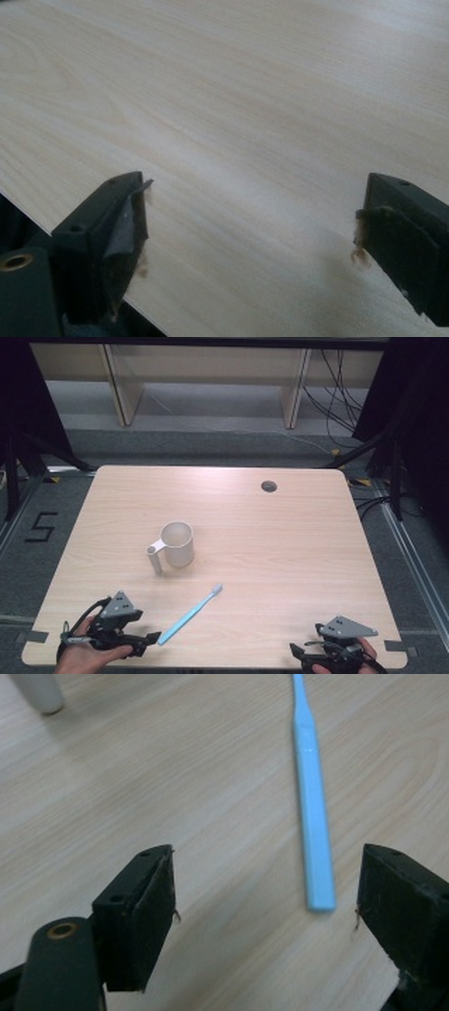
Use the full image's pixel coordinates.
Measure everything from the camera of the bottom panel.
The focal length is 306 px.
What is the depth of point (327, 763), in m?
0.168
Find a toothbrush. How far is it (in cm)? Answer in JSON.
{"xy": [312, 801], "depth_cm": 15.3}
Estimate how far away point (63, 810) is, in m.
0.139
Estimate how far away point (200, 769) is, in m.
0.157
